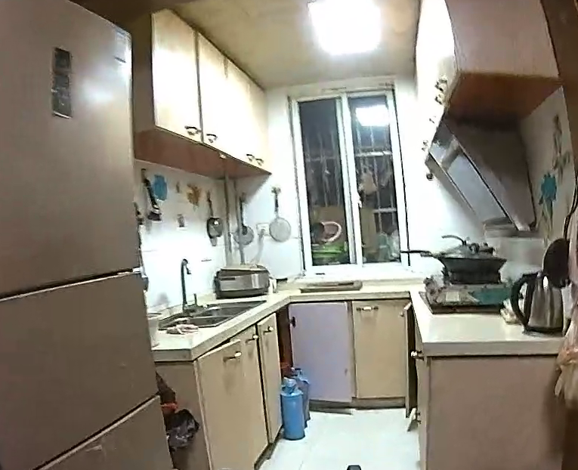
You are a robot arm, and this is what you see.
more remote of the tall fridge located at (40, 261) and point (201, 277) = Point (201, 277)
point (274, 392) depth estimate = 2.50 metres
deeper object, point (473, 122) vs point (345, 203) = Point (345, 203)
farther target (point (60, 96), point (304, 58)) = Point (304, 58)
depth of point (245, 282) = 3.09 metres
